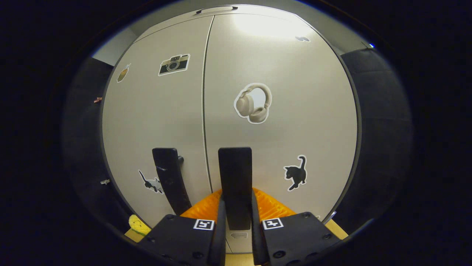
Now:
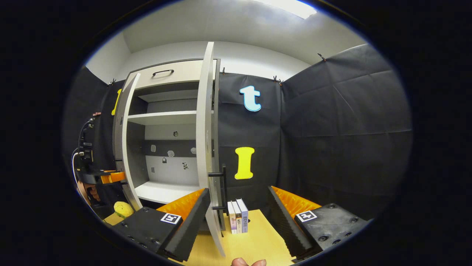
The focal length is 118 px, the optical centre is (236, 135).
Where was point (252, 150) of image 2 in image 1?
hidden
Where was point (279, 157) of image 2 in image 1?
hidden
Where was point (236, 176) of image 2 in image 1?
hidden
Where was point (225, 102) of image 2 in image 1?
hidden
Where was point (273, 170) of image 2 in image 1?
hidden
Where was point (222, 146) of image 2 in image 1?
hidden
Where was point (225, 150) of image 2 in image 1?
hidden
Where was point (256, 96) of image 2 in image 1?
hidden
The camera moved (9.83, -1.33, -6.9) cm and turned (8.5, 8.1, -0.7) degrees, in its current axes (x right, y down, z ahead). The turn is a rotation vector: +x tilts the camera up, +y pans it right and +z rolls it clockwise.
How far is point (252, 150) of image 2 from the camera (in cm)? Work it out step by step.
Same point in image 1: hidden, so can't triangulate
Depth by eye: about 31.1 cm
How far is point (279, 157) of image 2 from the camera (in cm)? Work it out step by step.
Same point in image 1: hidden, so can't triangulate
Depth by eye: about 32.8 cm
